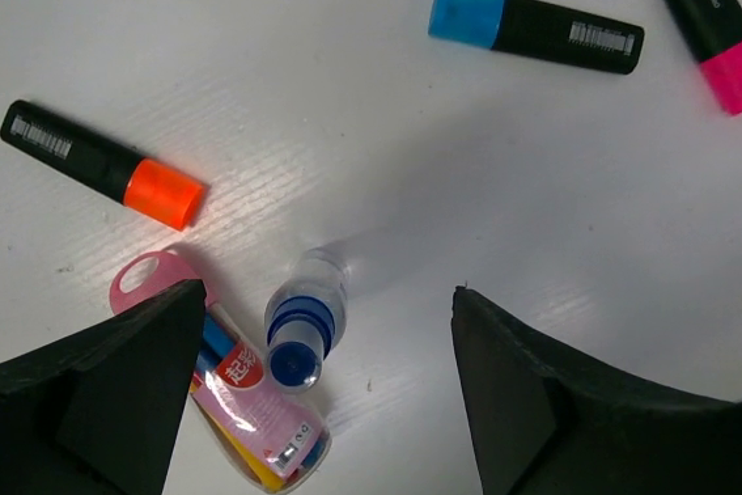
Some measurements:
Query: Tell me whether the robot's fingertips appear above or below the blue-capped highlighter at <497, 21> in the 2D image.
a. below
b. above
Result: a.
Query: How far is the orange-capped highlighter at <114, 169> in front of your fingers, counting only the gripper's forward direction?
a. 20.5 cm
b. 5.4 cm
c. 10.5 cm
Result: c.
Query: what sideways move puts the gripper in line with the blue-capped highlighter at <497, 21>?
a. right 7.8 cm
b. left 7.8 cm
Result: a.
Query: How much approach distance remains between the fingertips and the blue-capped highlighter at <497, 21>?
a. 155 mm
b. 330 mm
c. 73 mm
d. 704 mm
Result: a.
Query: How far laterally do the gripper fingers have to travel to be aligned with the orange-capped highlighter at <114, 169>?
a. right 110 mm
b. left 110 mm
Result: b.
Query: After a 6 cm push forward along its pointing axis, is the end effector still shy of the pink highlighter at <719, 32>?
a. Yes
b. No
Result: a.
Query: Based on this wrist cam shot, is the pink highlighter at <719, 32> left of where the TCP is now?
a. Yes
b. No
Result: b.
